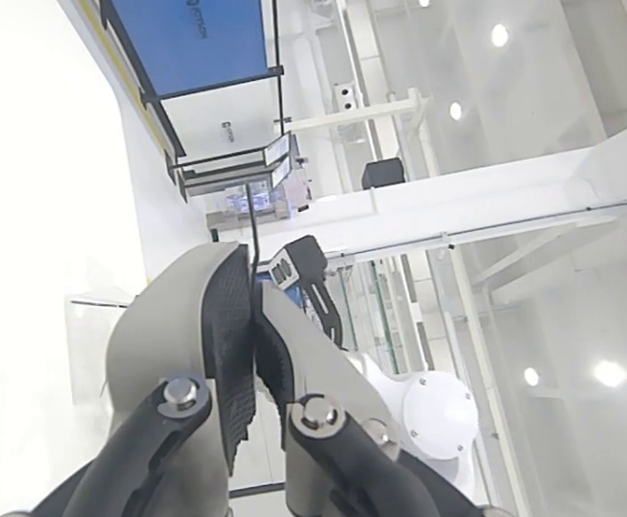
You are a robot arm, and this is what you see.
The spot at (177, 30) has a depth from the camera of 292 cm.
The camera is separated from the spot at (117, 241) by 58 cm.
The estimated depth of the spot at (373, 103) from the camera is 571 cm.
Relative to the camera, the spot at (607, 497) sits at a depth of 410 cm.
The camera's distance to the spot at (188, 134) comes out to 401 cm.
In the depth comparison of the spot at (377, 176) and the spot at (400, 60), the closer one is the spot at (377, 176).
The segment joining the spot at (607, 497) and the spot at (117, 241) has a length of 469 cm.
